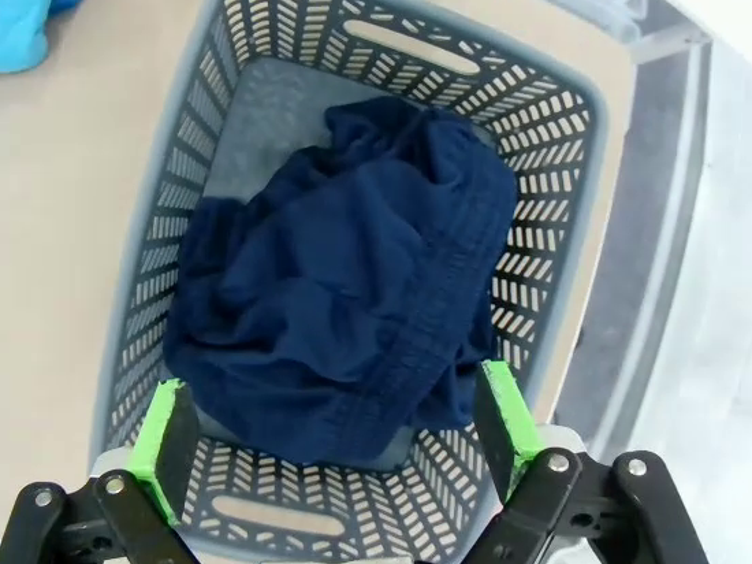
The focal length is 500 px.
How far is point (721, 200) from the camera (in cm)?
126.6
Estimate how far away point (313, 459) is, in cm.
27.5
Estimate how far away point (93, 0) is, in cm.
30.7
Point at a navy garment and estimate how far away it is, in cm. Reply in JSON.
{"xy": [327, 329], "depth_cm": 22.5}
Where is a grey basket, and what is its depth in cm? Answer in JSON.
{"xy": [275, 10], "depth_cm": 25.4}
